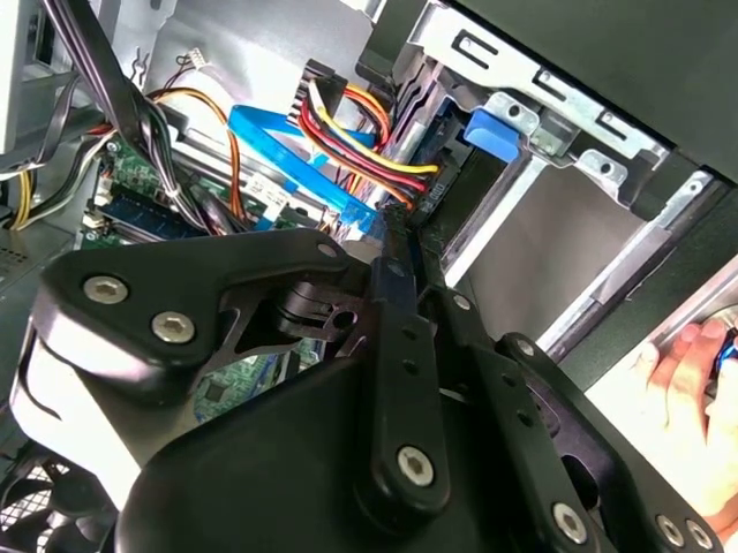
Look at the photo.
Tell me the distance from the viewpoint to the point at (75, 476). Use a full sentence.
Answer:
The point at (75, 476) has a depth from the camera of 33.0 cm.
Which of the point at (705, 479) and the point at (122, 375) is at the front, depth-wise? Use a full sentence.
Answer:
Of the point at (705, 479) and the point at (122, 375), the lower depth value goes to the point at (122, 375).
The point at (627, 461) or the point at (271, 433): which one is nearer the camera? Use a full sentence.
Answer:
Between the point at (627, 461) and the point at (271, 433), the lens is nearest to the point at (271, 433).
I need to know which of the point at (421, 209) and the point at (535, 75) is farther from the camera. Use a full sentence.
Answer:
Checking the point at (421, 209) against the point at (535, 75), the farther from the camera turns out to be the point at (421, 209).
